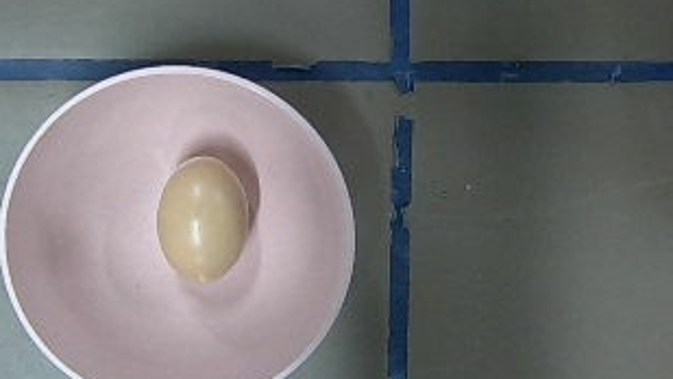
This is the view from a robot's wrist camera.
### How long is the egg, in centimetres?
6

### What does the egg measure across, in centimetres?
4

